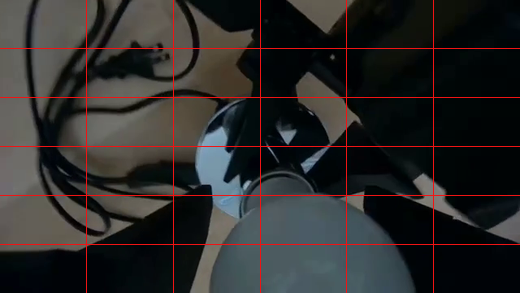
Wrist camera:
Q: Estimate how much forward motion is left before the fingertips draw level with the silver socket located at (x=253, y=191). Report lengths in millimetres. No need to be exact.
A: Roughly 15 mm.
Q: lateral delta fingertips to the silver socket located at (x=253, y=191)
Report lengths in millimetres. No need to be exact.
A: Left by 15 mm.
